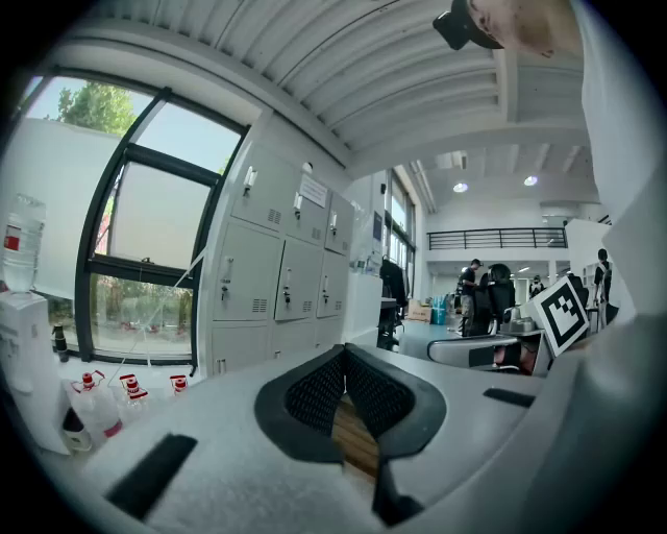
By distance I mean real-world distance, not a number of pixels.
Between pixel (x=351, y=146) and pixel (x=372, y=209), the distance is 3 ft.
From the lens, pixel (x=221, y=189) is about 3 ft away.
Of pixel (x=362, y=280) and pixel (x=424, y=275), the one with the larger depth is pixel (x=424, y=275).
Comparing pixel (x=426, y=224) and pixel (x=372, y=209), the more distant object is pixel (x=426, y=224).
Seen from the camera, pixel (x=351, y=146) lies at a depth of 6 ft.
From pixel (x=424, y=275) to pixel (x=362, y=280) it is 17 ft.
